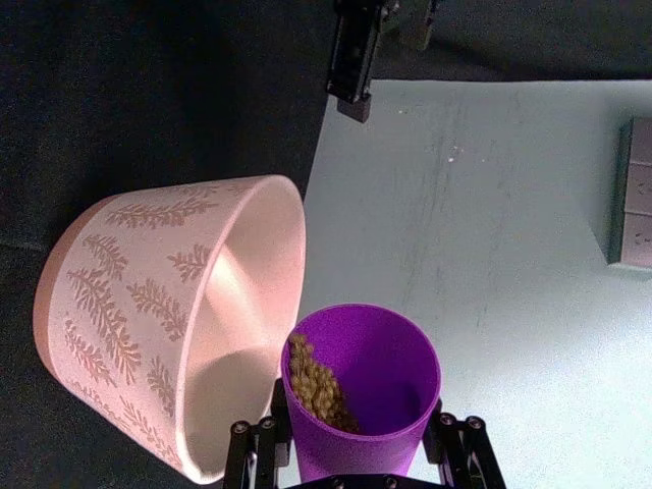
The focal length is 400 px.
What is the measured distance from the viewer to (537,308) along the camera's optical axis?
70.2 cm

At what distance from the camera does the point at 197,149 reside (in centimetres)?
24.9

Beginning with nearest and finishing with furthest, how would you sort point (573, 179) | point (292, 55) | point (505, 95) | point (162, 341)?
point (162, 341) → point (292, 55) → point (573, 179) → point (505, 95)

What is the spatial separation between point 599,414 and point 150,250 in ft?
2.56

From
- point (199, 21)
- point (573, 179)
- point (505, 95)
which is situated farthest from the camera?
point (505, 95)

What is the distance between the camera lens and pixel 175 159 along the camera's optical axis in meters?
0.23

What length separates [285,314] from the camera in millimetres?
248

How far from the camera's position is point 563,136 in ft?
2.45

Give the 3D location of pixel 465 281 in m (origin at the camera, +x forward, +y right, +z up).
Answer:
(0.731, 0.255, -0.067)

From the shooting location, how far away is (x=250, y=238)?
22.6 cm

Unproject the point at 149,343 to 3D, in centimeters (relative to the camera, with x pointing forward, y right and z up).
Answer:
(12.8, -5.6, -3.2)

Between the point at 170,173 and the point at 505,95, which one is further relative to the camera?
the point at 505,95

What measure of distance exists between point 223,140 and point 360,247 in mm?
523

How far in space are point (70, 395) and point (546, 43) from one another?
2.703 feet

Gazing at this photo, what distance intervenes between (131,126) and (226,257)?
87mm

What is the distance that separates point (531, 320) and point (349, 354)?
25.53 inches

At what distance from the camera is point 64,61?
0.492 feet

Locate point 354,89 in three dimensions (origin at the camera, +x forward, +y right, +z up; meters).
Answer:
(0.209, 0.015, 0.081)

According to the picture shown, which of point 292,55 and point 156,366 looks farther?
point 292,55

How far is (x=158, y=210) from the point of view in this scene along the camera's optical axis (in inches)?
5.98

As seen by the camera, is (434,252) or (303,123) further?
(434,252)

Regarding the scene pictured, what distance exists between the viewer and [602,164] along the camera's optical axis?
2.381 ft

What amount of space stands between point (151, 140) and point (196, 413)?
140 millimetres
